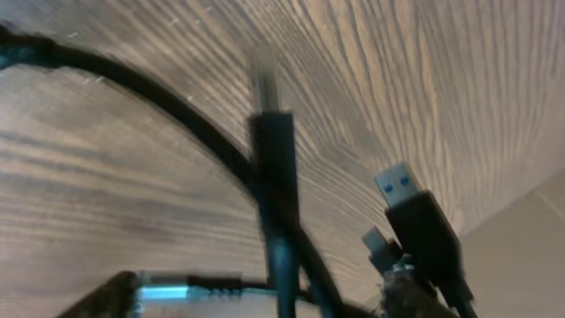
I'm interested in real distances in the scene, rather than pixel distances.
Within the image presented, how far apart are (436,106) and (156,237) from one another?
228 millimetres

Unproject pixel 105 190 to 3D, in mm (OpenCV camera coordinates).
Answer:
(-92, 16, 206)

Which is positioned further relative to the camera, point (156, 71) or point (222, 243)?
point (222, 243)

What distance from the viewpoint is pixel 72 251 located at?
23.3cm

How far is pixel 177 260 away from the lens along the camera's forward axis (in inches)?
11.98

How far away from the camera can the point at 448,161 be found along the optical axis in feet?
1.404

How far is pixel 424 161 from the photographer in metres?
0.395

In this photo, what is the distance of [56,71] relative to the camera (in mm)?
144

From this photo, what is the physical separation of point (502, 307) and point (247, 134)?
0.744 metres

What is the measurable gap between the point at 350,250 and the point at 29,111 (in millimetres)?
416

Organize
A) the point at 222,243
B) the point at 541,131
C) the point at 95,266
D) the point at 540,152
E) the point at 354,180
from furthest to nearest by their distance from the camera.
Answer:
the point at 540,152, the point at 541,131, the point at 354,180, the point at 222,243, the point at 95,266

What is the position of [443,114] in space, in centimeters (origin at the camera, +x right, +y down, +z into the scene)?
(13.1, -3.7, 33.3)

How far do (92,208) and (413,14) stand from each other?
201 mm

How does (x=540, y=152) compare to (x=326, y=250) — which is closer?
(x=326, y=250)

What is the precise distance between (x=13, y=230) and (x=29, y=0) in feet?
0.412

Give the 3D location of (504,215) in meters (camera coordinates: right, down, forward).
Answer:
(0.436, 0.110, 0.812)

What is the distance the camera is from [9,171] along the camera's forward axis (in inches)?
6.59

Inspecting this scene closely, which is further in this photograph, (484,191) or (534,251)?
(534,251)

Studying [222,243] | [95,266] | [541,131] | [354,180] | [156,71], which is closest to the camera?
[156,71]

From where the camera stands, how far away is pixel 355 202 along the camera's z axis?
390 mm

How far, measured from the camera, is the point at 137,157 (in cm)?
20.0

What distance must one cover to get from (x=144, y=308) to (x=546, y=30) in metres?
0.392

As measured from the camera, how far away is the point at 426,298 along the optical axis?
0.261ft
